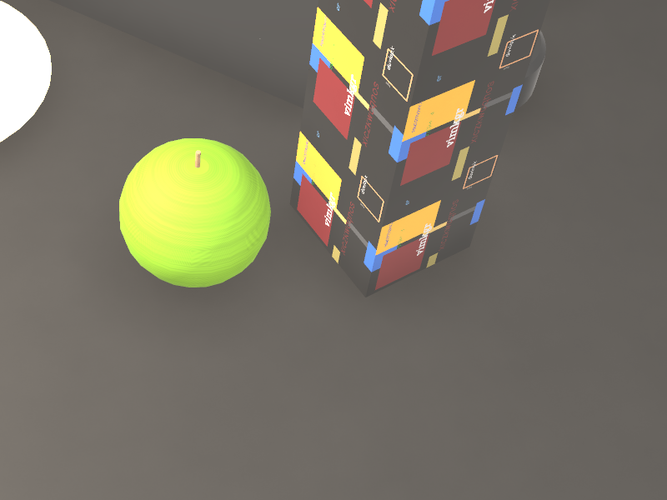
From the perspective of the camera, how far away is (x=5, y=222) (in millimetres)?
671

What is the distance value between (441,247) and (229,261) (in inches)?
4.85

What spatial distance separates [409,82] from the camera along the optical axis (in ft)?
1.798

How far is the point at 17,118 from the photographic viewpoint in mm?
699

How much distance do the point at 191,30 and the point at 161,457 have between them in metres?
0.275

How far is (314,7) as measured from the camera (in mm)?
690

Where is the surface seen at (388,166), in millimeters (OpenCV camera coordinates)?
(26, -40, 592)

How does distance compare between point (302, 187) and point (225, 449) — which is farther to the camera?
point (302, 187)

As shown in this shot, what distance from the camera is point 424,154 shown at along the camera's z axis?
594 millimetres

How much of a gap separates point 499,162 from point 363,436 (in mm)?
209

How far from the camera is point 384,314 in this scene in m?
0.663

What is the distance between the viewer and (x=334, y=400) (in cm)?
62.6

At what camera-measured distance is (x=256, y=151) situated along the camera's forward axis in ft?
2.377

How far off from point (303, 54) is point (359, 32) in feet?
0.511

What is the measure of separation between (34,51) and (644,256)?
1.220ft

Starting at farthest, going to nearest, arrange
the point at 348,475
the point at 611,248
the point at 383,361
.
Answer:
1. the point at 611,248
2. the point at 383,361
3. the point at 348,475

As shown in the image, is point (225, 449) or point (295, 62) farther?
point (295, 62)

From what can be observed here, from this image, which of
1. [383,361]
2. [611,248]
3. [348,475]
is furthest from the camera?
[611,248]

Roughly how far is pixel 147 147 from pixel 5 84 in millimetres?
91

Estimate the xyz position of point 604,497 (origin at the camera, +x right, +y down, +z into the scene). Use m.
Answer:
(0.132, 0.121, 0.610)

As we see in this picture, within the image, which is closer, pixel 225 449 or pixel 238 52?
pixel 225 449

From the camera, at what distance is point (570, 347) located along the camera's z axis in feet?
2.177

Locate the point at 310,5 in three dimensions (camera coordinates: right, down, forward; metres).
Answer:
(-0.013, -0.135, 0.691)
